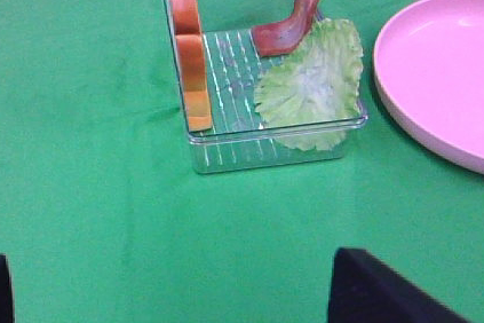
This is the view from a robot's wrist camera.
fingers closest to the lettuce leaf seen at (x=311, y=76) or the bacon strip seen at (x=299, y=7):
The lettuce leaf.
the upright bread slice seen at (x=184, y=30) lateral side vs the fingertips:
Right.
wrist-cam vertical offset from the gripper axis to the upright bread slice seen at (x=184, y=30):
Up 6 millimetres.
tool tip to the upright bread slice seen at (x=184, y=30) along axis:
294 millimetres.
